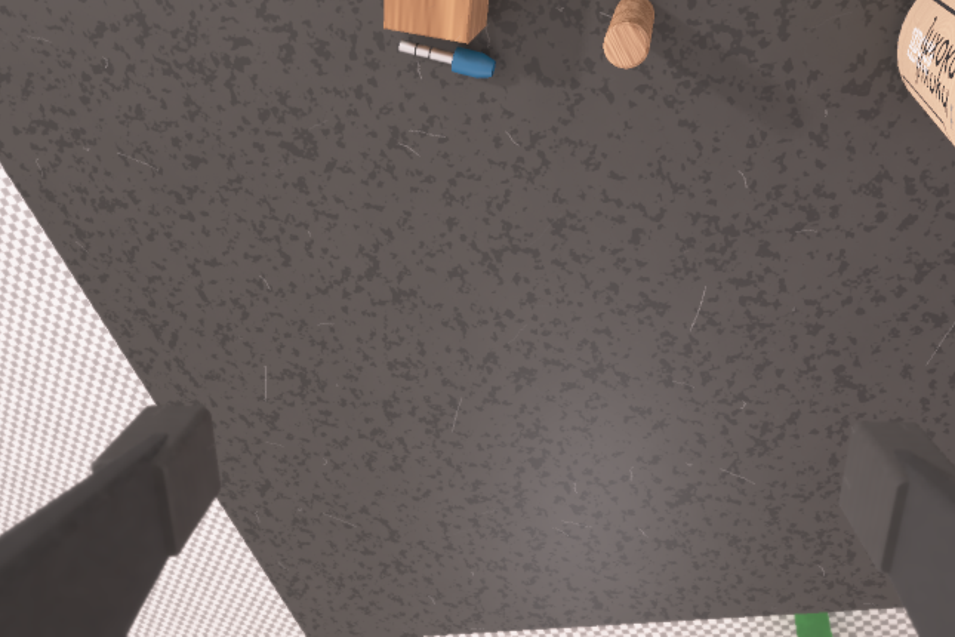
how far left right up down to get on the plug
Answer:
Needs 42 mm to the left and 40 mm up to point at the plug.
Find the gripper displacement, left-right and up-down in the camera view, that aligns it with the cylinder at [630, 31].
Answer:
39 mm to the right and 56 mm up, then it's aligned.
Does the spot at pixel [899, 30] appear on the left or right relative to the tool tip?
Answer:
Right for the spot at pixel [899, 30].
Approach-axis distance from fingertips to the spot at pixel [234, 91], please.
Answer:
I'd say 340 mm.
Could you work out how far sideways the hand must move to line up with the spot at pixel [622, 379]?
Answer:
My estimate is 54 mm to the right.
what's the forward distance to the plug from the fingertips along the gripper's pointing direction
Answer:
303 mm in the pointing direction.
